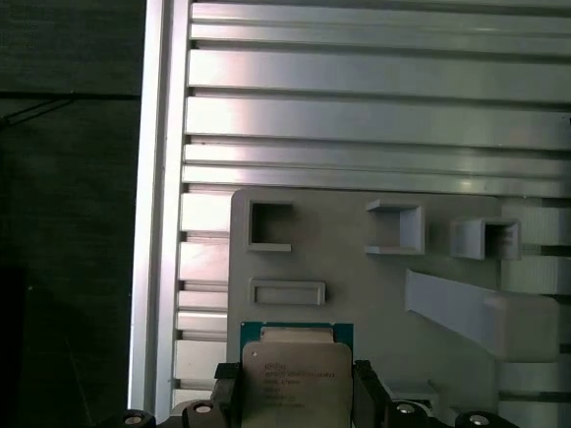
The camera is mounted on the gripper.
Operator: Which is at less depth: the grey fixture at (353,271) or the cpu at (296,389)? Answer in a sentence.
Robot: In the comparison between the grey fixture at (353,271) and the cpu at (296,389), the closer to the camera is the cpu.
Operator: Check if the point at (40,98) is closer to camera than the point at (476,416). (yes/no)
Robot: No
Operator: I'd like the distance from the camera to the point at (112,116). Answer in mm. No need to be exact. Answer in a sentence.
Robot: Looking through the camera, the point at (112,116) is about 1181 millimetres away.
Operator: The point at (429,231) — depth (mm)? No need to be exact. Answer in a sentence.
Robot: The range from the camera to the point at (429,231) is 316 millimetres.
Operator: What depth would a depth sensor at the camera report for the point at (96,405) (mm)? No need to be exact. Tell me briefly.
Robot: The camera depth at the point at (96,405) is 1114 millimetres.
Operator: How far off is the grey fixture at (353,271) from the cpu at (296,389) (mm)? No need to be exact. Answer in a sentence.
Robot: From the cpu at (296,389) to the grey fixture at (353,271) it is 172 millimetres.
